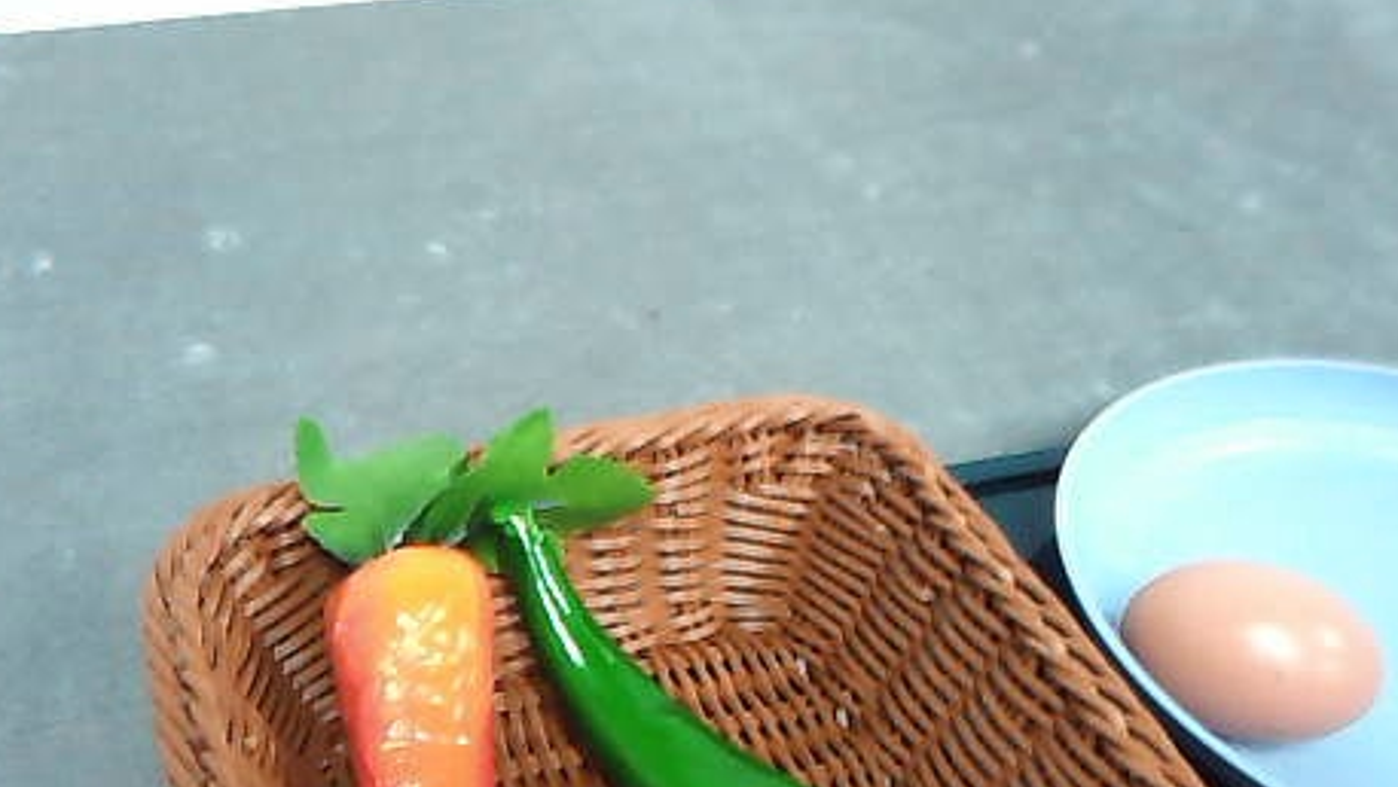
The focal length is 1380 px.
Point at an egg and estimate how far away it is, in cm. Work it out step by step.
Position in the image: (1259, 651)
Edge pixels: (1190, 713), (1319, 584)
Apparent size = sqrt((1319 - 1190)^2 + (713 - 584)^2) = 182 px
Actual size: about 5.0 cm
Distance = focal length * actual size / apparent size = 1380 * 5.0 / 182 = 37.9 cm
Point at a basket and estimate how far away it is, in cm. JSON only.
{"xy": [810, 584], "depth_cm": 37.1}
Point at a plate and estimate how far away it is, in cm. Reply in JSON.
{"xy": [1369, 477], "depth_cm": 44.6}
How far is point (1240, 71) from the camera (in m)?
0.67
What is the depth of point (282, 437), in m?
0.45
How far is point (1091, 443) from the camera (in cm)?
41.9
